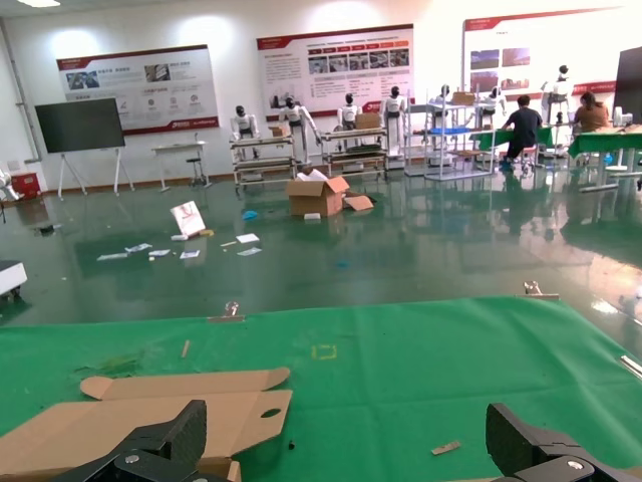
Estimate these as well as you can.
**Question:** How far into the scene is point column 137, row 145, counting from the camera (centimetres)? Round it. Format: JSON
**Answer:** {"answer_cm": 635}

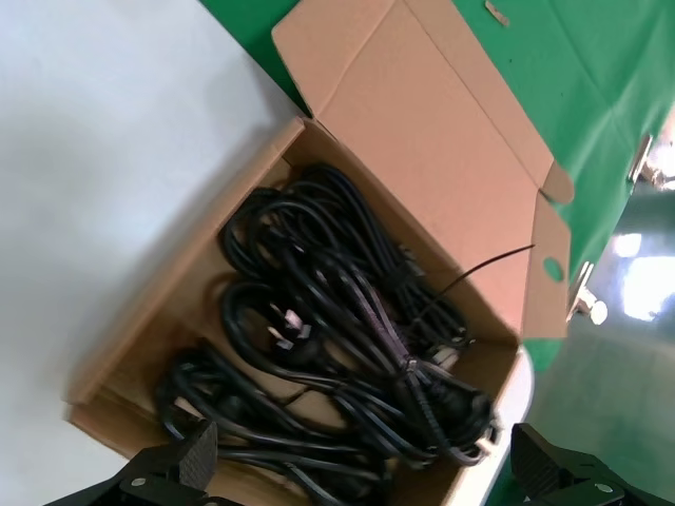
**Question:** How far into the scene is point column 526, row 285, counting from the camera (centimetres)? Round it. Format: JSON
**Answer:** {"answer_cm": 35}

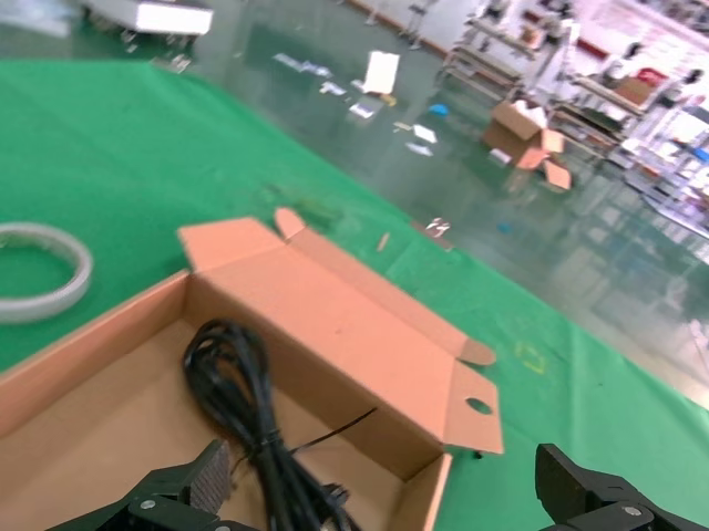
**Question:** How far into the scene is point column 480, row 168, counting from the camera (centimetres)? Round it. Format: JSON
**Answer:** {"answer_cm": 385}

